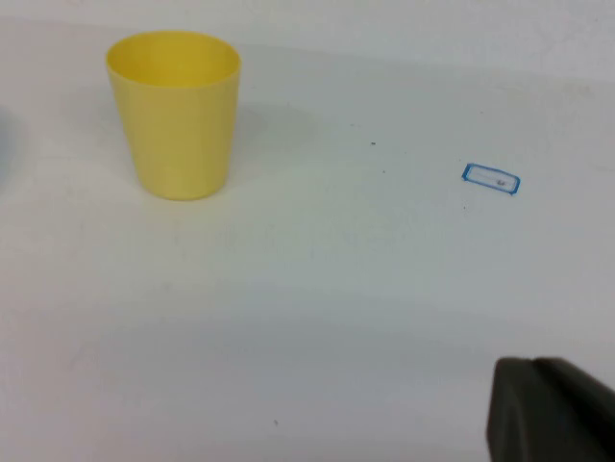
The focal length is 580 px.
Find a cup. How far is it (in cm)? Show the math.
Location: (174, 79)
Edge pixels: (173, 31), (173, 198)
Apparent size = 198 − 31 = 167 px
Real size ≈ 10.7 cm
Distance = focal length × real size / apparent size = 580 × 10.7 / 167 = 37.2 cm
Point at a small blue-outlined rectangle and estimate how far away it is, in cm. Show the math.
Location: (494, 178)
Edge pixels: (465, 169), (518, 186)
Apparent size = √((518 − 465)² + (186 − 169)²) = 56 px
Real size ≈ 3.8 cm
Distance = focal length × real size / apparent size = 580 × 3.8 / 56 = 39.4 cm
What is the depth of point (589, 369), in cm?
30.4
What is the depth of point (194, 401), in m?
0.272
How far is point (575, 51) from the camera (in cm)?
53.3
